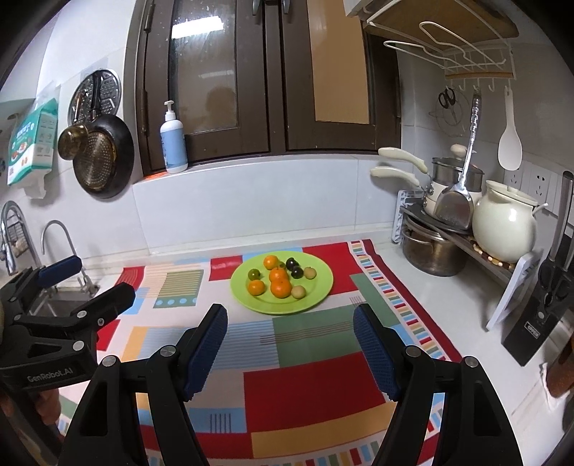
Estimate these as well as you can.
[INFO] colourful patchwork mat pixel: x=309, y=373
[INFO] farther from viewpoint the point at x=126, y=294 vs the point at x=126, y=160: the point at x=126, y=160
[INFO] camera distance the point at x=423, y=96 minus the point at x=129, y=301: 31 centimeters
[INFO] green plate (x, y): x=319, y=290
[INFO] green fruit position in the image: x=254, y=274
